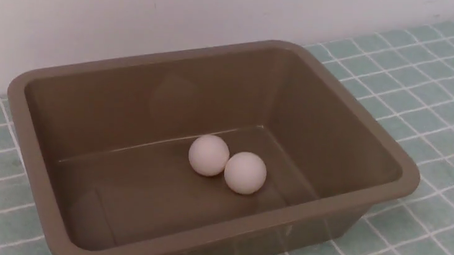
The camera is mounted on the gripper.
Can you estimate how wide the white ball near (209,151) actually is in inches? Return JSON.

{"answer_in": 1.5}

